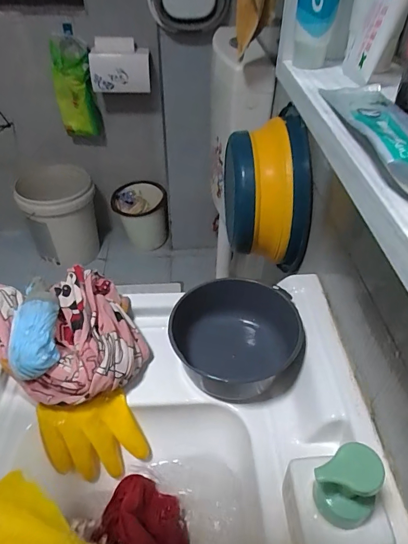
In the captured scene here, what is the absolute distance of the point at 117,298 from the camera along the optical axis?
1.779 feet

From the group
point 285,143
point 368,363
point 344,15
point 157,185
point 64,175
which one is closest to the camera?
point 344,15

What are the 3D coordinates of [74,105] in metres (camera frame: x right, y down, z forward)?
(-0.491, -0.631, 1.475)

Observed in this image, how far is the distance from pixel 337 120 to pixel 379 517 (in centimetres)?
31.5

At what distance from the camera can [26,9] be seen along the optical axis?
1343 millimetres

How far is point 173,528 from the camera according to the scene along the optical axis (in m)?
0.446

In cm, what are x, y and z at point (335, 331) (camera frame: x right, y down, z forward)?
(16.9, 7.7, 50.2)

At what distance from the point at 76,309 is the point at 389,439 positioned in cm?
38.4

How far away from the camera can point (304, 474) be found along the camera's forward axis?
35.5 centimetres

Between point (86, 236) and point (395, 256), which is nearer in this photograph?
point (395, 256)

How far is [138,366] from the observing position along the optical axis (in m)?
0.500

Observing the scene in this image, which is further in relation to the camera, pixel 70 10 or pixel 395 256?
pixel 70 10

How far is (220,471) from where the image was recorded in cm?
48.4

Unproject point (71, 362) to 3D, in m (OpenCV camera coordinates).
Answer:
(-0.164, 0.111, 0.481)

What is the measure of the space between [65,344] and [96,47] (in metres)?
1.184

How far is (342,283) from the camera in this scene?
21.23 inches

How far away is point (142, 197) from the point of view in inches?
70.35

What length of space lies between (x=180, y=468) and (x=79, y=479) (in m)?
0.127

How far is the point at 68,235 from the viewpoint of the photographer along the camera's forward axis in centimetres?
159.2

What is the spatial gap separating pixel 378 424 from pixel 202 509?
230 mm

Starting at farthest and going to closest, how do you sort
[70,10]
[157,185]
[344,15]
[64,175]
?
1. [157,185]
2. [64,175]
3. [70,10]
4. [344,15]

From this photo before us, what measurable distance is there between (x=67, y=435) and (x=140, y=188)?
144.3 cm
